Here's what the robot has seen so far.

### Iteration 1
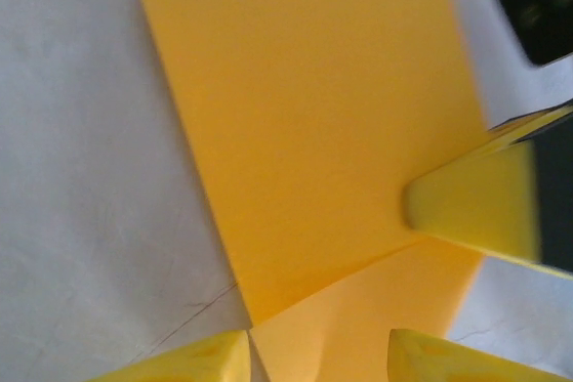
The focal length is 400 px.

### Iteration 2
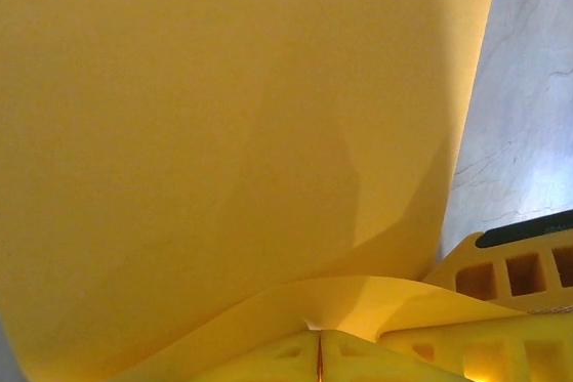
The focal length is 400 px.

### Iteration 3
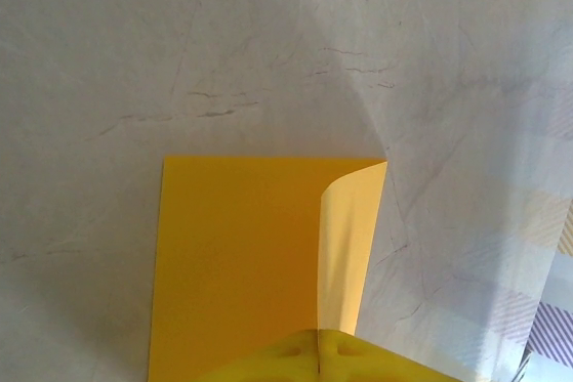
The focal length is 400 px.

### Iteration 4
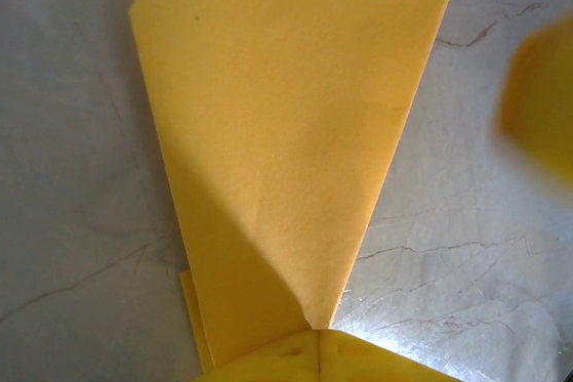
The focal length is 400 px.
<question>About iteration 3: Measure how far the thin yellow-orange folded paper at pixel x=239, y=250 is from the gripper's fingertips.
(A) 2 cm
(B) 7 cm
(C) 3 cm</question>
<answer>C</answer>
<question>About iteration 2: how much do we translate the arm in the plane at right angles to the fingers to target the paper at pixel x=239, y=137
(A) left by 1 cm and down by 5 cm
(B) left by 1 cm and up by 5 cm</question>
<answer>B</answer>
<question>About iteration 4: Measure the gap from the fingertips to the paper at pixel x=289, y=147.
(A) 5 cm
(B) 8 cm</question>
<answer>A</answer>
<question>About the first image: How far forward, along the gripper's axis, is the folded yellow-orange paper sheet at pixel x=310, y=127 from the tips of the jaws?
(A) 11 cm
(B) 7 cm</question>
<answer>B</answer>
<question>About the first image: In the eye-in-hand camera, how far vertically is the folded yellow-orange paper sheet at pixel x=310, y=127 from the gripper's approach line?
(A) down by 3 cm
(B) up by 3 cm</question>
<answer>B</answer>
